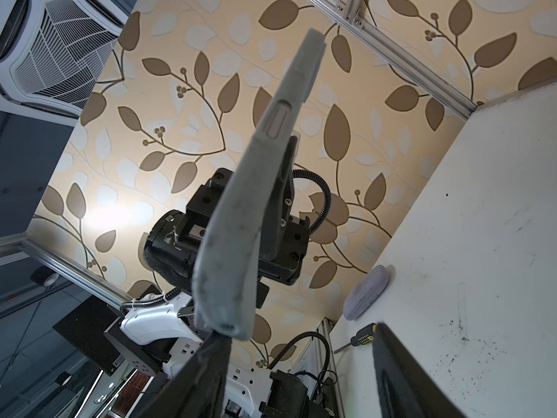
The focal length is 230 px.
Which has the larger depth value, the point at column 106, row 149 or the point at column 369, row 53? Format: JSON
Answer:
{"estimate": "point at column 106, row 149"}
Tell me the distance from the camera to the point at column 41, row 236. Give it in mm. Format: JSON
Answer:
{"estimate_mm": 812}
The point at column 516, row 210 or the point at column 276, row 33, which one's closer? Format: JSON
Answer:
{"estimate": "point at column 516, row 210"}
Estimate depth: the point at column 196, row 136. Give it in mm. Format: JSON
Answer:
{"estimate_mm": 725}
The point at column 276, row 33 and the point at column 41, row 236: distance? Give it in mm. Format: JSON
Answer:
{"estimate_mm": 926}
